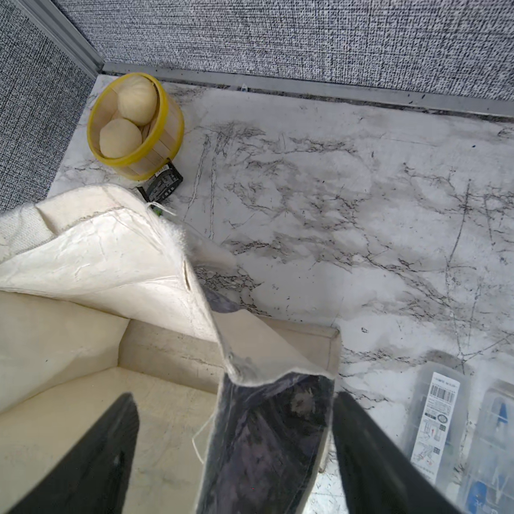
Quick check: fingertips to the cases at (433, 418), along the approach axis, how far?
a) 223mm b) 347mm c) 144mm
c
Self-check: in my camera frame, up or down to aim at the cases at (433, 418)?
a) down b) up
a
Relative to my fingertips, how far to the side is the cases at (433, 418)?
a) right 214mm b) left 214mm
a
